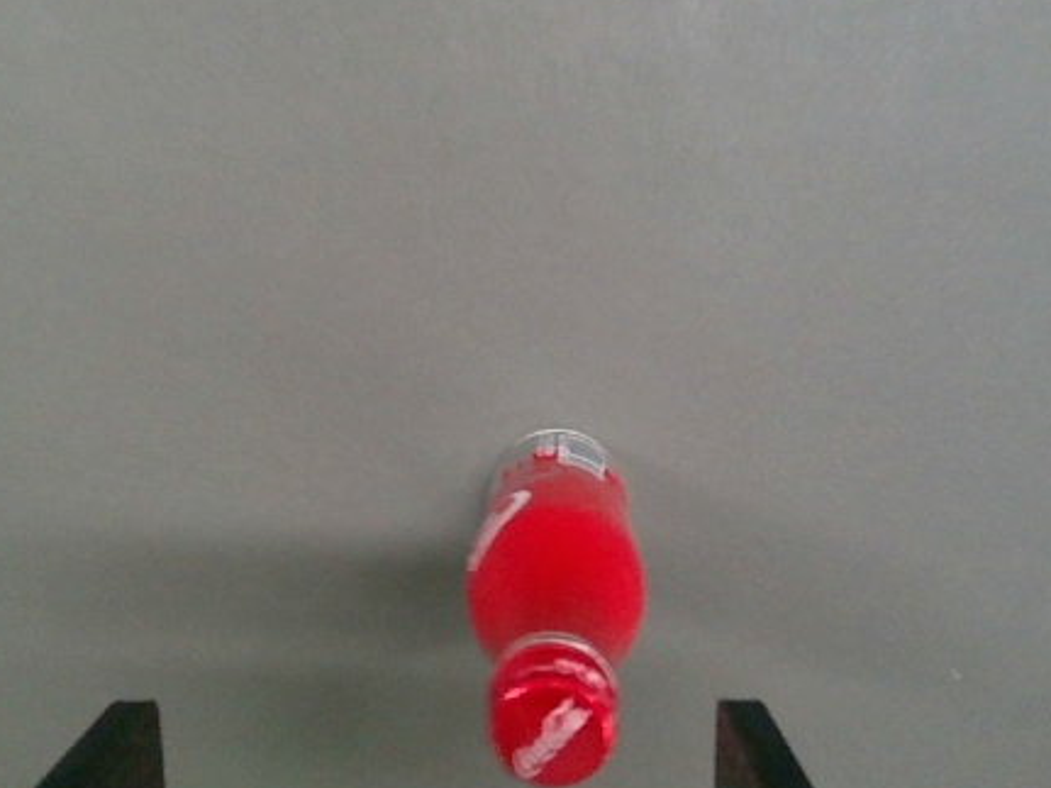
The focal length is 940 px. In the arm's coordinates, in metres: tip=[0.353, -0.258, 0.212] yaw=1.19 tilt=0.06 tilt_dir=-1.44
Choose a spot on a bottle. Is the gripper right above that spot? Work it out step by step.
Bottle: at (554, 572)
Spot straight below the gripper: (493, 445)
Gap right in the picture: about 0.022 m
Gap up in the picture: about -0.004 m
Picture right, in the arm's axes = (cos(yaw), sin(yaw)) = (cos(1.19), sin(1.19)) = (0.372, 0.928)
Picture up, in the arm's axes = (-sin(yaw), cos(yaw)) = (-0.928, 0.372)
Move = gap right * picture right + gap up * picture up = 0.022 * (0.372, 0.928) + (-0.004) * (-0.928, 0.372) = (0.012, 0.019) m
Goal = tip + move = (0.353, -0.258) + (0.012, 0.019) = (0.365, -0.239) m
Distance to move = sqrt(0.012^2 + 0.019^2) = 0.022 m
Lined up (within 0.02 m)? 0.022 >= 0.02, so no
